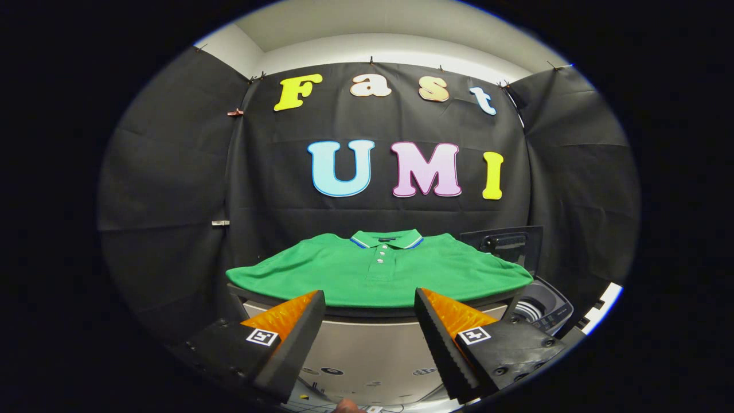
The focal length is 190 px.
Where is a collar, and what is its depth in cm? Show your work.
Pixel: (409, 238)
Edge pixels: (351, 240), (423, 238)
Span in the image = √((423 − 351)² + (240 − 238)²) = 72 px
Physical span ≈ 16.4 cm
Distance = focal length × physical span ÷ span in the image = 190 × 16.4 ÷ 72 = 43.3 cm
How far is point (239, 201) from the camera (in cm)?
84.2
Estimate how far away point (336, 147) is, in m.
0.88
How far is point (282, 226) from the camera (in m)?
0.90
